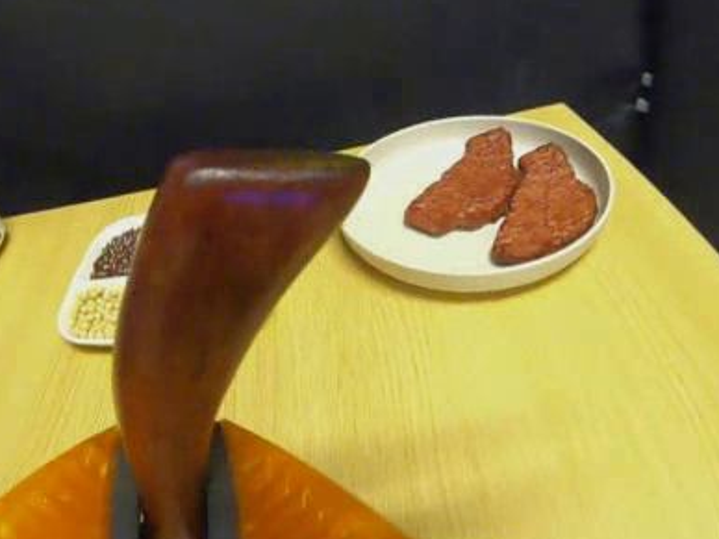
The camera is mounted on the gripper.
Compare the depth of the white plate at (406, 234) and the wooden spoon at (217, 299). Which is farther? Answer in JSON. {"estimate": "white plate"}
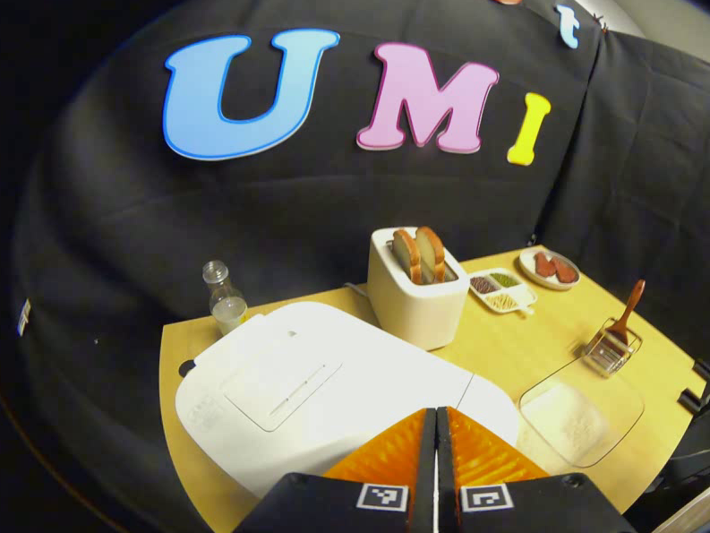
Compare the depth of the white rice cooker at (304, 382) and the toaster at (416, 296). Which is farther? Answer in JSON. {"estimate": "toaster"}
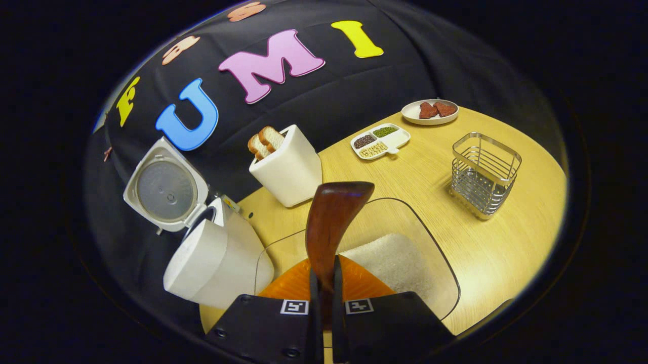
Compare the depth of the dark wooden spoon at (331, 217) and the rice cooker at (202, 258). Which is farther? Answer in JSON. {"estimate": "rice cooker"}
